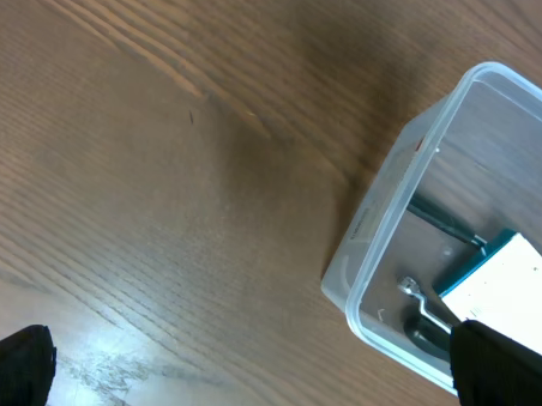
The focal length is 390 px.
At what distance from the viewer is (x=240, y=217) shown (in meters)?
0.305

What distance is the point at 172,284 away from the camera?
0.963 ft

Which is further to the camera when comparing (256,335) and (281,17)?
(281,17)

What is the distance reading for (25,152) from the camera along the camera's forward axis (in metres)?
0.283

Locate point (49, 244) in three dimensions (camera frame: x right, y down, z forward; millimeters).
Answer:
(-162, 31, 282)

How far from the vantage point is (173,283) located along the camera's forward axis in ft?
0.964

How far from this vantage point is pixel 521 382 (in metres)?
0.071

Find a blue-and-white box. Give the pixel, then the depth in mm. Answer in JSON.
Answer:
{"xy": [533, 304], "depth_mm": 295}

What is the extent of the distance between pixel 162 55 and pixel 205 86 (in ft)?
0.135

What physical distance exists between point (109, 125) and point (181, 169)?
6.4cm

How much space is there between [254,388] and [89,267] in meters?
0.155

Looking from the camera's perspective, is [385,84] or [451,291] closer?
[451,291]

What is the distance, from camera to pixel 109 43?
0.979 feet

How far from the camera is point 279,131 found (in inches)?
12.39

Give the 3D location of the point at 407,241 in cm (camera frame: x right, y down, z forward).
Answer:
(11.3, 3.2, 32.5)

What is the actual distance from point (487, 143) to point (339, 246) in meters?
0.163

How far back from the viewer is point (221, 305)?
0.298 meters

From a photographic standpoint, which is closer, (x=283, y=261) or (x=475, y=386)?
(x=475, y=386)
